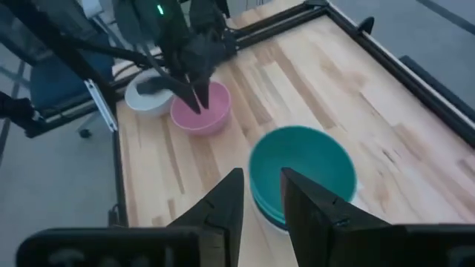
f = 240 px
If I wanted my jaws lined up with the cyan-blue bowl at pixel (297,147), how far would I slide sideways, in cm?
Right 8.8 centimeters.
How much farther forward along the gripper's axis is the cyan-blue bowl than the fingertips, in cm?
27.0 centimeters.
